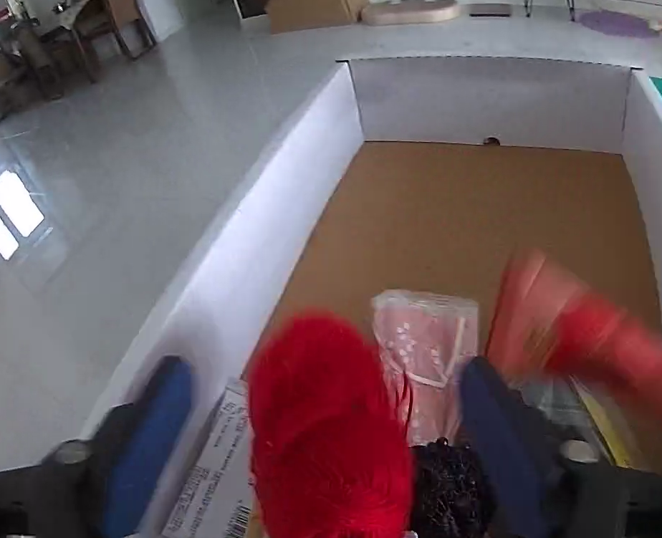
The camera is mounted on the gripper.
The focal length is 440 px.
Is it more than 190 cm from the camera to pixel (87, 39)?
Yes.
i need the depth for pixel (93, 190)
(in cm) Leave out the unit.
177.7
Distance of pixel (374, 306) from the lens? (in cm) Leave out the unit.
30.0
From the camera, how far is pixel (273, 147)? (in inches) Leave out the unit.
12.5
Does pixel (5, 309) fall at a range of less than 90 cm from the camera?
No.
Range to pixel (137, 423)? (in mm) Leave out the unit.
85
